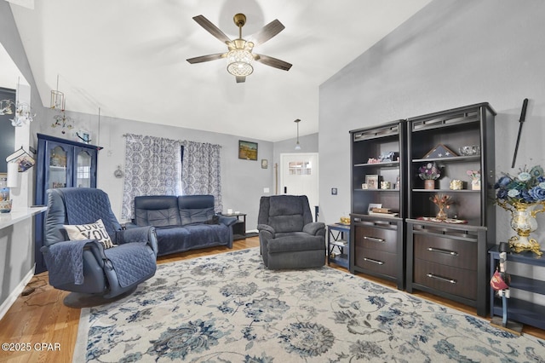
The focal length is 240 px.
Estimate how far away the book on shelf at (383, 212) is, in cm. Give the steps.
Endpoints: (369, 210), (399, 213)
Actual size ≈ 37.7 cm
Apparent size = √((399 − 369)² + (213 − 210)²) = 30 px
Distance from the camera = focal length × actual size / apparent size = 240 × 37.7 / 30 = 301.6 cm
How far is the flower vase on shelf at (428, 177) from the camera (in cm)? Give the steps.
Endpoints: (430, 162), (430, 190)
Actual size ≈ 31.2 cm
Apparent size = 190 − 162 = 28 px
Distance from the camera = focal length × actual size / apparent size = 240 × 31.2 / 28 = 267.4 cm
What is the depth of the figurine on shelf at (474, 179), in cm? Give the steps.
Endpoints: (473, 170), (474, 190)
Actual size ≈ 19.5 cm
Apparent size = √((474 − 473)² + (190 − 170)²) = 20 px
Distance from the camera = focal length × actual size / apparent size = 240 × 19.5 / 20 = 234.0 cm
